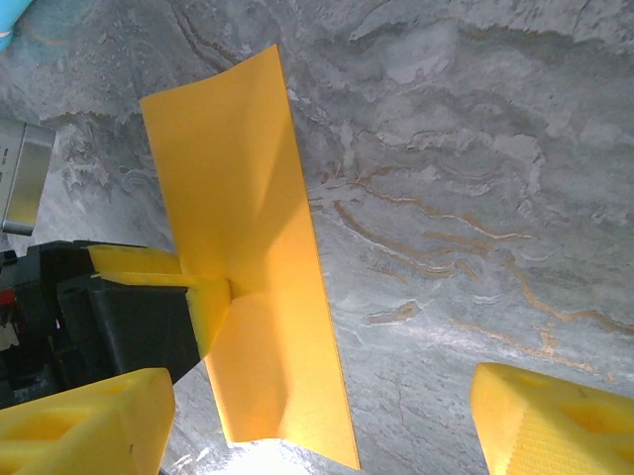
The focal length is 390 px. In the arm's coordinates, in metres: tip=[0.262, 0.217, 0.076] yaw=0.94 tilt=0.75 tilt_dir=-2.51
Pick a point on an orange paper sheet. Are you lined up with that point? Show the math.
Orange paper sheet: pixel (221, 134)
Spot straight below the gripper: (436, 305)
Offset right in the picture ≈ -0.114 m
Offset up in the picture ≈ 0.064 m
Picture right, in the arm's axes = (cos(yaw), sin(yaw)) = (cos(0.94), sin(0.94)) = (0.590, 0.808)
Picture up, in the arm's axes = (-sin(yaw), cos(yaw)) = (-0.808, 0.590)
Move = offset right × picture right + offset up × picture up = -0.114 × (0.590, 0.808) + 0.064 × (-0.808, 0.590) = (-0.119, -0.054) m
Goal = tip + move = (0.262, 0.217) + (-0.119, -0.054) = (0.143, 0.163) m
Length of the move = √((-0.119)² + (-0.054)²) = 0.131 m
Lined up (within 0.02 m)? 0.131 ≥ 0.02, so no
